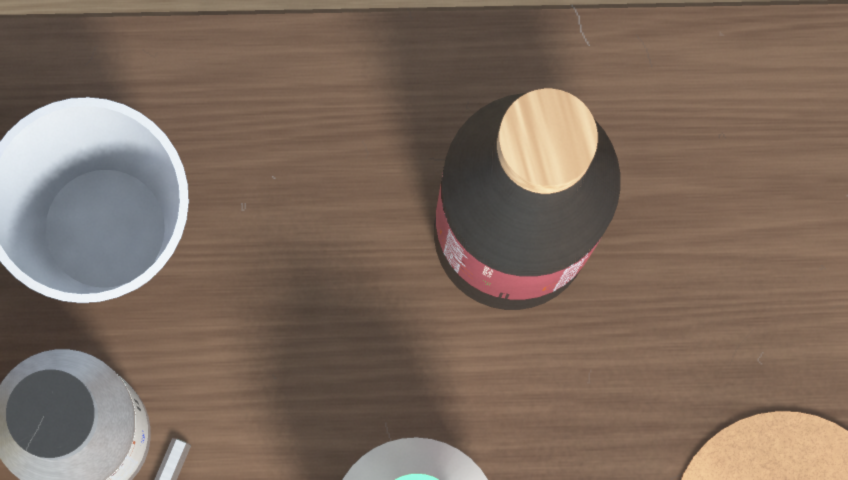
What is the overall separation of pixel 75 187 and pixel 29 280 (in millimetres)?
92

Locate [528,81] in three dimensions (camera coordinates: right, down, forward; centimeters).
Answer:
(4.0, -6.1, 113.3)

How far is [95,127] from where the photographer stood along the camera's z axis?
1.068m

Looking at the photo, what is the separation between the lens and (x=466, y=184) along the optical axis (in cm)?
96.8

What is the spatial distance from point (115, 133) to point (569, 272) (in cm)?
17.5

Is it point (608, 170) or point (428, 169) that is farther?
point (428, 169)

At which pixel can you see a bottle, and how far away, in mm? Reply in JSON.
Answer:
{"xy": [524, 198], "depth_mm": 930}

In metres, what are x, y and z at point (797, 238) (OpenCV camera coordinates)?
(0.143, -0.001, 1.127)

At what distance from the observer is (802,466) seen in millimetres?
1113

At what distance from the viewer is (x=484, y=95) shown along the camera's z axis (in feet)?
3.714

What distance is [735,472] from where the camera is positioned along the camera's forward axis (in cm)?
111.2

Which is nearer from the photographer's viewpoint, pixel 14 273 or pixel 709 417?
pixel 14 273

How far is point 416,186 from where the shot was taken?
3.698 feet

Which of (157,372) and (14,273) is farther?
(157,372)

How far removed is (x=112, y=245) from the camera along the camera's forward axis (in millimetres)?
1118

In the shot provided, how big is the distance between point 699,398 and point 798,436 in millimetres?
40

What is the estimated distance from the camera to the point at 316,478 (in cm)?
111.3
